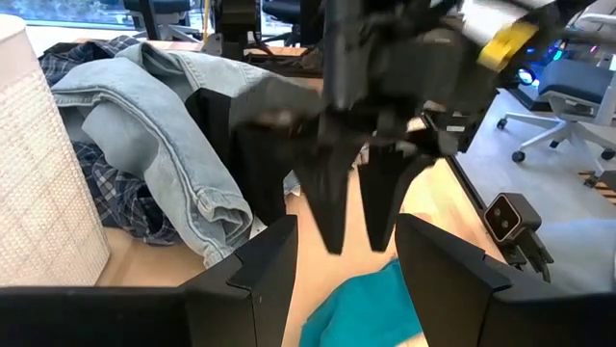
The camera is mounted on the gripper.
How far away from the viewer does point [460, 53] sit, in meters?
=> ~0.166 meters.
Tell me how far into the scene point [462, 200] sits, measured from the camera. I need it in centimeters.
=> ~42.1 centimeters.
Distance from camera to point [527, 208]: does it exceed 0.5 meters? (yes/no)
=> No.
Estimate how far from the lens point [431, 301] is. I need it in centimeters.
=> ~7.8 centimeters.
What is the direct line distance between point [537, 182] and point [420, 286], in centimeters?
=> ~214.0 centimeters.
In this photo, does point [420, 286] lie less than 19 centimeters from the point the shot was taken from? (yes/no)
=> Yes.
